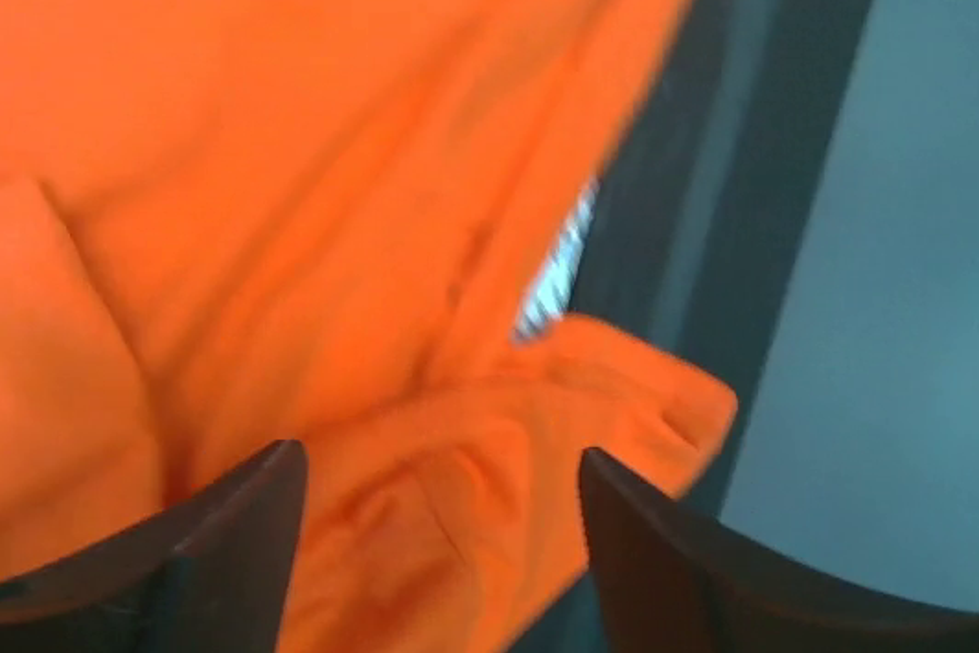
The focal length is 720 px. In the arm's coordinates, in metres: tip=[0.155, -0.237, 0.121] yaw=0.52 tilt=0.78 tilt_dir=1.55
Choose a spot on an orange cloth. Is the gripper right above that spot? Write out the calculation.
Orange cloth: at (221, 190)
Going straight down, the gripper lands at: (304, 368)
Offset right in the picture ≈ -0.021 m
Offset up in the picture ≈ 0.056 m
Picture right, in the arm's axes = (cos(yaw), sin(yaw)) = (cos(0.52), sin(0.52)) = (0.868, 0.497)
Picture up, in the arm's axes = (-sin(yaw), cos(yaw)) = (-0.497, 0.868)
Move = offset right · picture right + offset up · picture up = -0.021 · (0.868, 0.497) + 0.056 · (-0.497, 0.868) = (-0.046, 0.038) m
Target = tip + move = (0.155, -0.237) + (-0.046, 0.038) = (0.109, -0.199) m
Length of the move = √((-0.046)² + 0.038²) = 0.060 m
Lined up (within 0.02 m)? 0.060 ≥ 0.02, so no
